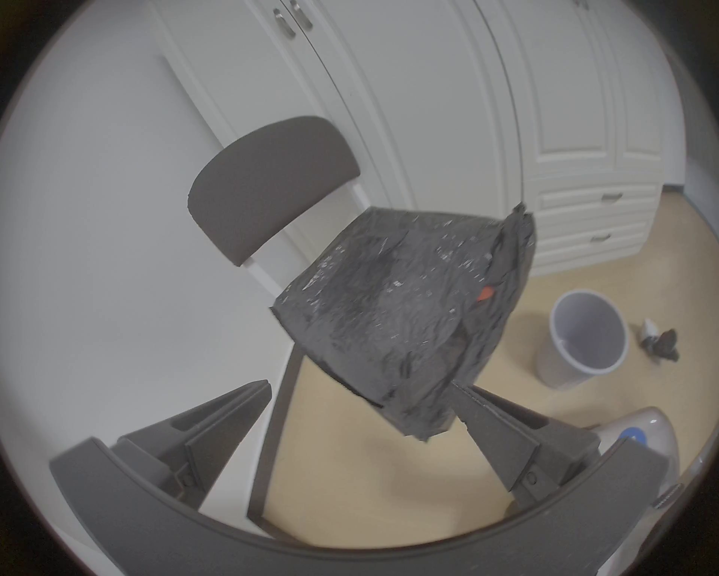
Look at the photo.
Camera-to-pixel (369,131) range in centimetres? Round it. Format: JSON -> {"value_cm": 41}
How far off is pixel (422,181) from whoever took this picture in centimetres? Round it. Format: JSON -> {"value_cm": 49}
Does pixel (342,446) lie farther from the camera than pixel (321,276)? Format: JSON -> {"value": true}
